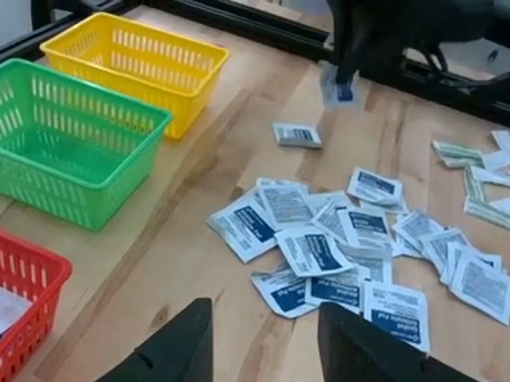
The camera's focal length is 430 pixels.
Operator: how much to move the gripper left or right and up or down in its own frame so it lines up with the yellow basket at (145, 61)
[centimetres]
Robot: left by 10.6 cm and up by 8.2 cm
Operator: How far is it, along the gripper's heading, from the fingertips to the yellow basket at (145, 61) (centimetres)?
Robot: 41.8 cm
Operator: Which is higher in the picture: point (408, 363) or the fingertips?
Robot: the fingertips
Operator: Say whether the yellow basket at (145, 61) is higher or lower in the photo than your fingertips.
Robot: higher
